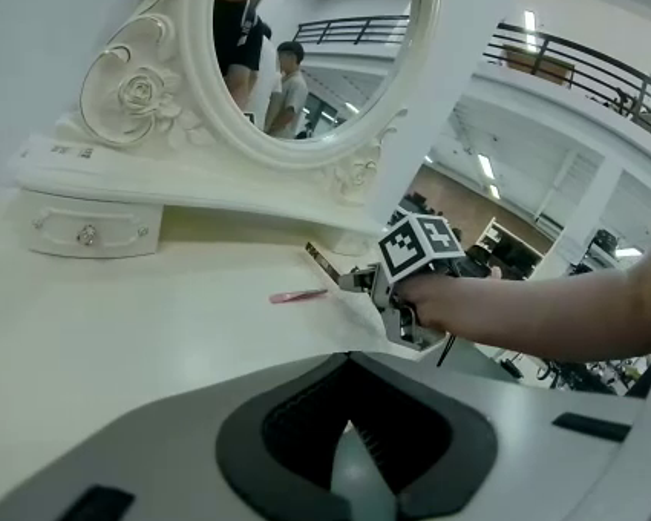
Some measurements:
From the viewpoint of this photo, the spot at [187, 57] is 9.1 in away.
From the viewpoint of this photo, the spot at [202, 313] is 10.2 in away.
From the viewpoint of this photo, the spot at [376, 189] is 27.8 in away.
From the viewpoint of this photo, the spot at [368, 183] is 25.4 in away.
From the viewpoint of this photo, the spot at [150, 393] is 6.3 in away.
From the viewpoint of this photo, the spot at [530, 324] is 7.3 in away.
